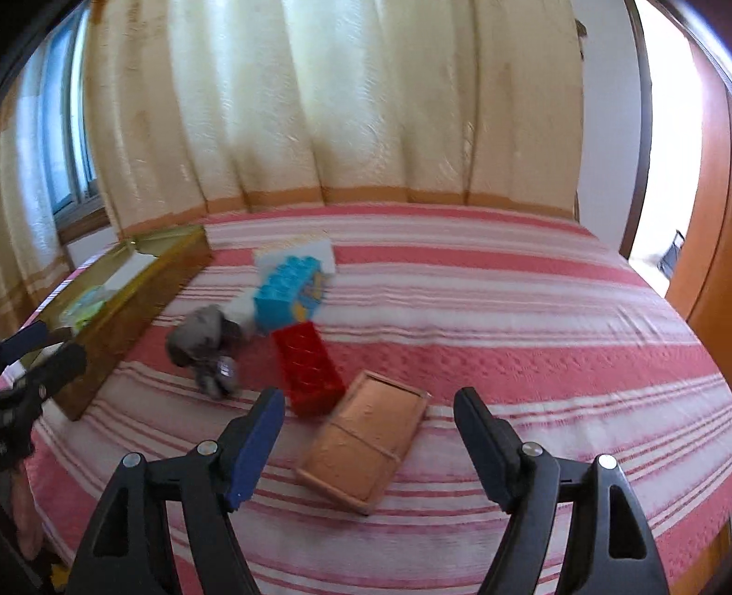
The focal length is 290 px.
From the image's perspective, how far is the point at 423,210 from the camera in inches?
18.07

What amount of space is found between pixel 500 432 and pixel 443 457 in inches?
2.67

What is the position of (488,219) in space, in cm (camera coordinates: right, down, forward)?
(20.3, -13.3, 43.2)

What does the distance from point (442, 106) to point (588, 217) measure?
41.4cm

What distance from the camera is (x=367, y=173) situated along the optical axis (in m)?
0.467

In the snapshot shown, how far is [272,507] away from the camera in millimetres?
107

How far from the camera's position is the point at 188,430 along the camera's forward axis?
0.141 m

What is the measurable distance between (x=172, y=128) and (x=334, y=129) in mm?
330

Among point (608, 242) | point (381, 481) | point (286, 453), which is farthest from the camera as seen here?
point (608, 242)

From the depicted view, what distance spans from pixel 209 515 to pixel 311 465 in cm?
7.7

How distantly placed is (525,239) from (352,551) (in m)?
0.419

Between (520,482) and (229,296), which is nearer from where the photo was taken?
(520,482)

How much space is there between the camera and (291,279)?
0.687 feet

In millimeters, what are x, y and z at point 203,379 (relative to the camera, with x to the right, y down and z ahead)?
(-101, 49, 151)

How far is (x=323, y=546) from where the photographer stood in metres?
0.092

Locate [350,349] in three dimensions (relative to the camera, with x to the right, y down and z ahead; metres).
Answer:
(-0.011, 0.037, 0.200)

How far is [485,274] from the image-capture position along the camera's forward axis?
282mm

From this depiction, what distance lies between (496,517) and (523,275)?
25.1 centimetres

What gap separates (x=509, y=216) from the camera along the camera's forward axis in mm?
448

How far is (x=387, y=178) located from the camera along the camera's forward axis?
0.471 metres

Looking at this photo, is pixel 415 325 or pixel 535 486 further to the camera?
pixel 415 325

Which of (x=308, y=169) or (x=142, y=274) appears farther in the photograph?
(x=308, y=169)

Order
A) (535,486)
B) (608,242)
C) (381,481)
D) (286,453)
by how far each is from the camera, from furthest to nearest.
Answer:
(608,242) → (286,453) → (381,481) → (535,486)
